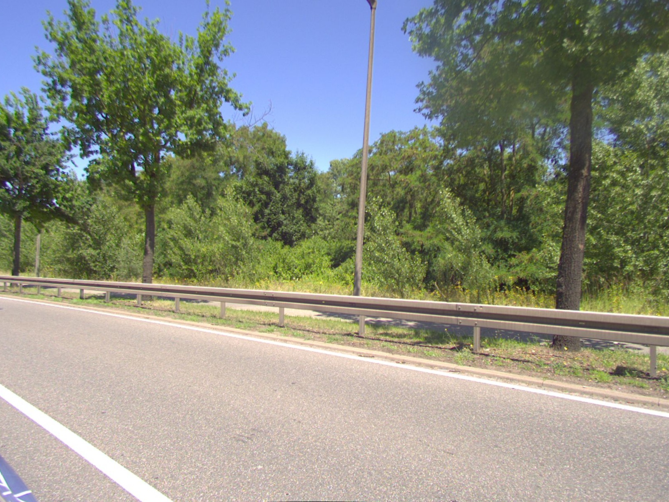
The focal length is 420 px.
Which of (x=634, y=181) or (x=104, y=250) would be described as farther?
(x=104, y=250)

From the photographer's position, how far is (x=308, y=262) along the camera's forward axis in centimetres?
2268

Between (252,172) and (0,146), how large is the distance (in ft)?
59.5

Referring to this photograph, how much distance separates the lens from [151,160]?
13725 millimetres

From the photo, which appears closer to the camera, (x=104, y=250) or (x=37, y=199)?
(x=37, y=199)

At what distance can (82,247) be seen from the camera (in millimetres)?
26861

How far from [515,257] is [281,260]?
12.4 metres

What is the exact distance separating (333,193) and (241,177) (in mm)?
15255

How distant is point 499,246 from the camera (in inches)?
745

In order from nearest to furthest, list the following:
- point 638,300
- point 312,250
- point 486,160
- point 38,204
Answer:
point 638,300
point 486,160
point 38,204
point 312,250

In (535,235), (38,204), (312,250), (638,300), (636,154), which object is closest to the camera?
(638,300)

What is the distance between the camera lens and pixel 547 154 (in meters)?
17.1

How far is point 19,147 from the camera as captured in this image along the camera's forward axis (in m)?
19.7

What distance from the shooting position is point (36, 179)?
1963 centimetres

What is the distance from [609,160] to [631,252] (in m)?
2.53

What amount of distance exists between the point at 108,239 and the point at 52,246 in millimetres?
7994

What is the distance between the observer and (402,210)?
22540mm

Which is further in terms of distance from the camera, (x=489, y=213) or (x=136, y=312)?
(x=489, y=213)

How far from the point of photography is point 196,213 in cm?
2537

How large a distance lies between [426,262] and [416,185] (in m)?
3.59

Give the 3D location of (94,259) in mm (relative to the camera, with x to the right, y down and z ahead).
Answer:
(-15781, 542, 26876)

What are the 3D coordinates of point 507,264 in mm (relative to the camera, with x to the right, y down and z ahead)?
(7337, 559, 18022)

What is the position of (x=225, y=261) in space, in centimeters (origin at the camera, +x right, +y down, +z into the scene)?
(-551, 53, 2088)
